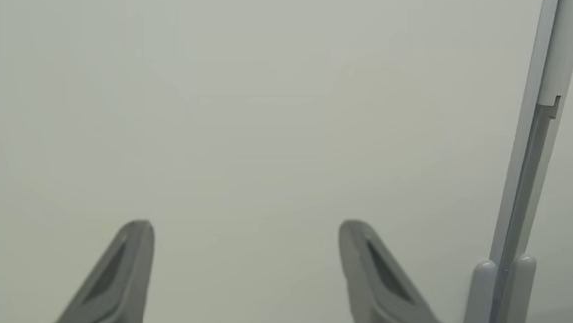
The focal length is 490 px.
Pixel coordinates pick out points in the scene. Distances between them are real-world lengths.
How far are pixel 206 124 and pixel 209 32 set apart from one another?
0.339 feet

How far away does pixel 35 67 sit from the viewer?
0.50 meters

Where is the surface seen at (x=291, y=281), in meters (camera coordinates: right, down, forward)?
(0.008, 0.169, 0.676)

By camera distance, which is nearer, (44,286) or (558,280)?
(44,286)

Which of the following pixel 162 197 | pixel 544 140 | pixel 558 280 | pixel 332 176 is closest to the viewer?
pixel 162 197

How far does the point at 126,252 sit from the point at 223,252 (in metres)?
0.55

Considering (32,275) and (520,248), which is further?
(520,248)

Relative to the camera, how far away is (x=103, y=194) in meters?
0.56

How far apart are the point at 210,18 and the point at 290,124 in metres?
0.16

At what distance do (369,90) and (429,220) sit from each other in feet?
0.73

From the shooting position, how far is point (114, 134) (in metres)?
0.55

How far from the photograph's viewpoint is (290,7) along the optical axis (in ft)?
1.87

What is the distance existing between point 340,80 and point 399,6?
11.2cm

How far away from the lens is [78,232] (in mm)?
563

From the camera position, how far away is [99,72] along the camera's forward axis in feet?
1.72

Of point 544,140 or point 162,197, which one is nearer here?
point 162,197

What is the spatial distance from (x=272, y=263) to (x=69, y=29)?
0.38m

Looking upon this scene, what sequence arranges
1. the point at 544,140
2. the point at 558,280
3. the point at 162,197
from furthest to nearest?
the point at 558,280 > the point at 544,140 > the point at 162,197

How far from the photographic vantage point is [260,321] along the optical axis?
0.68 m

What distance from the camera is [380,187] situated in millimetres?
678

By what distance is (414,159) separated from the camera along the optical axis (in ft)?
2.24

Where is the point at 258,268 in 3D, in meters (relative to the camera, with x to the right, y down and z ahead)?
(-0.037, 0.146, 0.654)

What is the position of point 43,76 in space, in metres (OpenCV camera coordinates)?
(-0.256, -0.091, 0.507)
